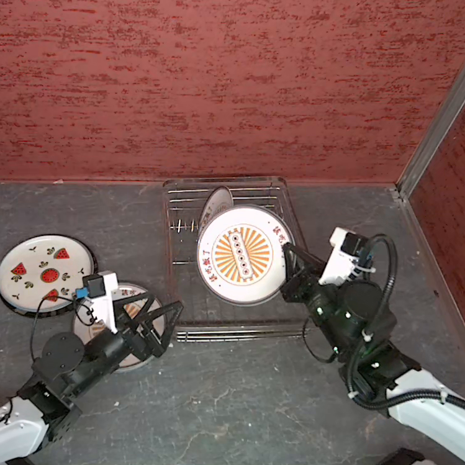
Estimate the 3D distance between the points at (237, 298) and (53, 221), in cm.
57.8
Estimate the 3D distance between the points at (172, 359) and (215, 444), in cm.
18.1
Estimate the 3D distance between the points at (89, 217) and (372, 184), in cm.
79.8
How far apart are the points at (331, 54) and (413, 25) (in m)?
0.168
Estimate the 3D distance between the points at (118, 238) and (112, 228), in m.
0.040
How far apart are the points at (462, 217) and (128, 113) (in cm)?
82.9
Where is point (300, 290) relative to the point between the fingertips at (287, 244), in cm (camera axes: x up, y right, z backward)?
-6.9, 0.0, 7.8
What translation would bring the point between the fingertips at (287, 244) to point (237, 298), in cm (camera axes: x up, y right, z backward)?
-9.6, -8.6, -1.5
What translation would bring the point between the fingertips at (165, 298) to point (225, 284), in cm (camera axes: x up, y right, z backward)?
1.5, 10.8, -7.2
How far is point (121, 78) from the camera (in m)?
1.021
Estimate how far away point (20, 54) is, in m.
0.986
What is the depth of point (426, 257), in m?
1.164
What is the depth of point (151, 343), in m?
0.667
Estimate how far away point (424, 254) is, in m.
1.167
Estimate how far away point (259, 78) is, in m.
1.023
